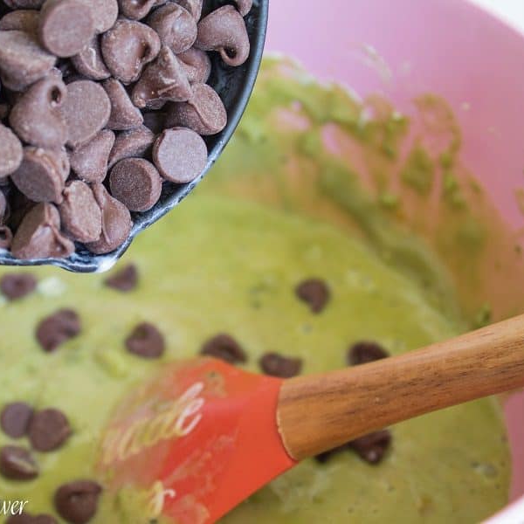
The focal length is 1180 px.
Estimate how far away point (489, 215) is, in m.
0.247
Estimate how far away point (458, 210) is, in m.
0.255
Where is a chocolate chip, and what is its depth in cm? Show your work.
Pixel: (41, 113)
Endpoints: (37, 146), (48, 74)
Span in pixels = √((48 - 37)² + (146 - 74)²) = 73 px
True span ≈ 1.1 cm
Distance from the camera = focal length · true span / span in pixels = 1180 · 1.1 / 73 = 17.8 cm
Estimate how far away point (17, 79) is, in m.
0.188
